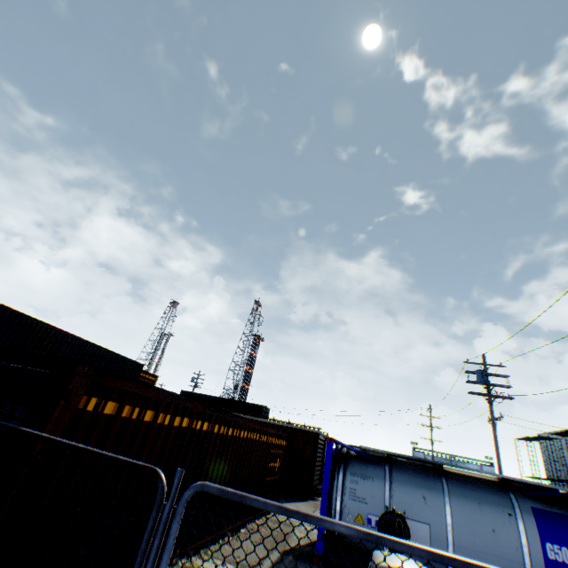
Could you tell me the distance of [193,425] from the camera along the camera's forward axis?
20.5 feet

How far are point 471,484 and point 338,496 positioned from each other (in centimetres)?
374

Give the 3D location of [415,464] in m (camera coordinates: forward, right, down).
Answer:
(8.67, 4.02, 5.51)

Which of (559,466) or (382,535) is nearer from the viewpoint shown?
(382,535)

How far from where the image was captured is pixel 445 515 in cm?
755

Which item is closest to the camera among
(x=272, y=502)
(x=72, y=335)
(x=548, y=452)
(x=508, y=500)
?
(x=272, y=502)

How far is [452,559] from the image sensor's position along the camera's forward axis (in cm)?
183

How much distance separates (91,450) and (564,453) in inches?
1907

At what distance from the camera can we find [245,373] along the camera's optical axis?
70.5 m

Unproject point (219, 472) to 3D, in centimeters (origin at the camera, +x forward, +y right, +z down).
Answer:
(742, -168, 493)

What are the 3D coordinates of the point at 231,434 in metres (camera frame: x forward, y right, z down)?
(7.99, -1.49, 4.23)

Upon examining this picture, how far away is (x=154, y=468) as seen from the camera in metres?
2.57

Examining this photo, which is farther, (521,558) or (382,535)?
(521,558)

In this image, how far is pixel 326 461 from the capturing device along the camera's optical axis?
8.77 meters

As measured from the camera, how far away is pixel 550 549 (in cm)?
679

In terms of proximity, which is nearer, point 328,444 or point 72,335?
point 328,444

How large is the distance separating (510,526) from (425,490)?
6.39 ft

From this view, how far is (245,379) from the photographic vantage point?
69750mm

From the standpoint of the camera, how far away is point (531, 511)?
287 inches

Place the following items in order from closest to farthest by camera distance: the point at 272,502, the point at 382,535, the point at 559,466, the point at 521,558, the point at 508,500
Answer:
the point at 382,535
the point at 272,502
the point at 521,558
the point at 508,500
the point at 559,466

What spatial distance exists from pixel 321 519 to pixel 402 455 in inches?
338

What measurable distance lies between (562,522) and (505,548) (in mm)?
1582

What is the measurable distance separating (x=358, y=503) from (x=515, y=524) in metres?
3.82
